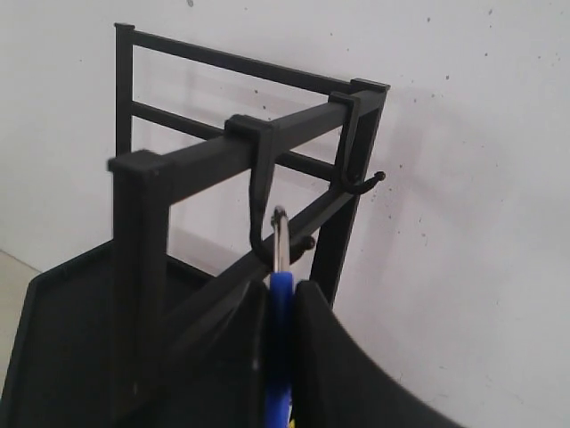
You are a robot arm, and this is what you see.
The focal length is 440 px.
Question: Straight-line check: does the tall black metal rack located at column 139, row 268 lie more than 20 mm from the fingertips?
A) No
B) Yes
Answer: B)

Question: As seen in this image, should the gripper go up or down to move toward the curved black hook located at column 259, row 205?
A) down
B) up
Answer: B)

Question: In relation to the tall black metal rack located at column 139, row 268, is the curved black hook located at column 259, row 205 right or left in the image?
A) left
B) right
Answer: B)

